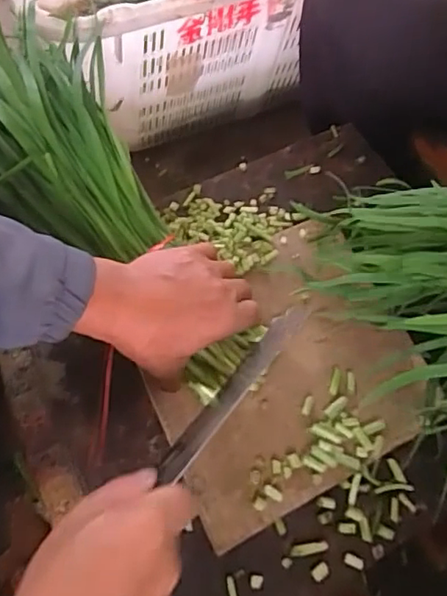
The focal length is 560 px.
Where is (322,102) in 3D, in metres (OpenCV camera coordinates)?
(0.135, -0.264, 0.740)

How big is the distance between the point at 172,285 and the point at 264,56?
49.3 cm

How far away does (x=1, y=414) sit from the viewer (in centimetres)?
75.7

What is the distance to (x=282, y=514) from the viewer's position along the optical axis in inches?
20.54

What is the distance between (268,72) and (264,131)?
0.15 m

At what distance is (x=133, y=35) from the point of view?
59.5 cm

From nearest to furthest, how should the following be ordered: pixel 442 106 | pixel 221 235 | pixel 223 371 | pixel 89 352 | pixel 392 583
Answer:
pixel 223 371
pixel 89 352
pixel 221 235
pixel 442 106
pixel 392 583

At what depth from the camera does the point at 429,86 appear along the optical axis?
2.213 ft

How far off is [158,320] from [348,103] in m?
0.46

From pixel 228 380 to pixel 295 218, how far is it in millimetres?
209

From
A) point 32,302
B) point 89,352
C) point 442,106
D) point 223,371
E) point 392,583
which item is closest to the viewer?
point 32,302

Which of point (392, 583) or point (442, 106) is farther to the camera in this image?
point (392, 583)

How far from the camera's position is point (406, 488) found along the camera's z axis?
1.812 ft

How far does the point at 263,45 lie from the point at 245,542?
597 mm

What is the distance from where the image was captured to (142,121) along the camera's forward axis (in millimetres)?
812

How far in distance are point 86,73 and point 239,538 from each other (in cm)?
43.7

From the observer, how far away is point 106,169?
1.607ft

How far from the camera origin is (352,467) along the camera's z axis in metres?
0.54

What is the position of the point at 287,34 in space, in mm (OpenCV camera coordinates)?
(95, -378, 763)

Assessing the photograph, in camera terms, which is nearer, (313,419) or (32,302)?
(32,302)

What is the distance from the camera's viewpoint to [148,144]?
904 millimetres

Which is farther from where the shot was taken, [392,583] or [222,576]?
[392,583]

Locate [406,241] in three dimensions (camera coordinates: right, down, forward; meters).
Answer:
(0.156, -0.052, 0.501)
